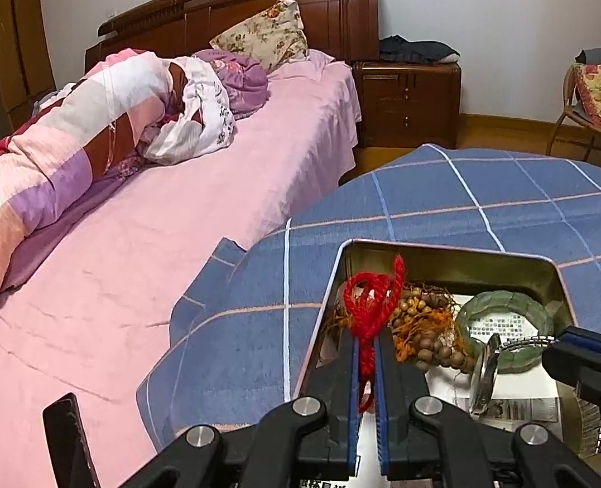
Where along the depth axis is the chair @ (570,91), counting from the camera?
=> 104.2 cm
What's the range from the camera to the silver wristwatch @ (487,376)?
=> 13.3 cm
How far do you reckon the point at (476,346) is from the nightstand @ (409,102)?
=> 162.5 cm
